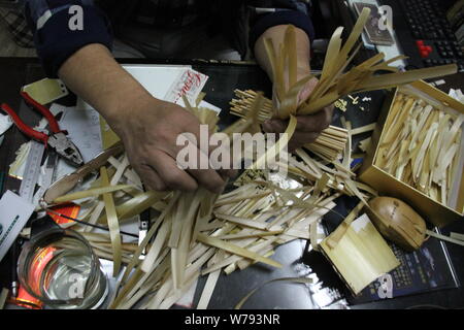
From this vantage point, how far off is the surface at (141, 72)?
23.8 inches
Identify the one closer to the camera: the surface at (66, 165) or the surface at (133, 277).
the surface at (133, 277)
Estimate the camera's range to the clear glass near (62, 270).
18.0 inches
